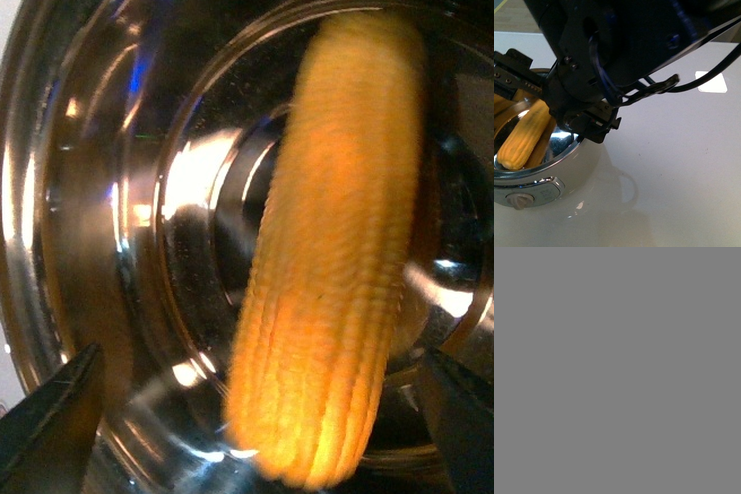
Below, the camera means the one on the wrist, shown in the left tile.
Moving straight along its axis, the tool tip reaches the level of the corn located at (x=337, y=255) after 1.7 inches.
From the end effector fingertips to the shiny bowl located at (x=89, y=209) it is 5.8 inches.
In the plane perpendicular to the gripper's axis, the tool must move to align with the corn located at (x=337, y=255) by 1.0 inches to the right and 0.1 inches up.
